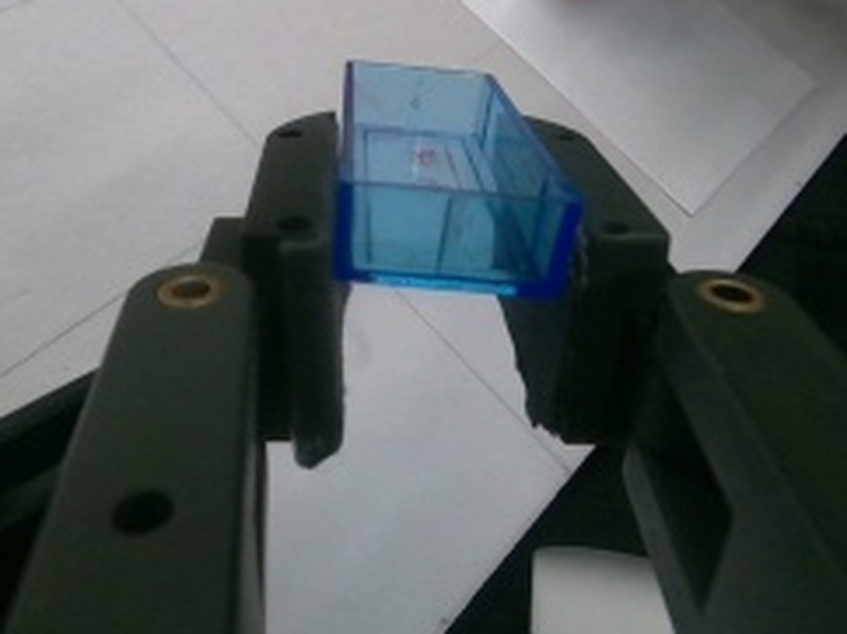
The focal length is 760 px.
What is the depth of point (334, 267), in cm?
8.9
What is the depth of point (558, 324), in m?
0.092
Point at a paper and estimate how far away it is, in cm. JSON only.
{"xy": [684, 85], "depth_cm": 28.0}
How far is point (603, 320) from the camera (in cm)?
8.9
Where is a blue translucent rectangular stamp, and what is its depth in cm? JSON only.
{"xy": [456, 197], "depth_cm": 8.9}
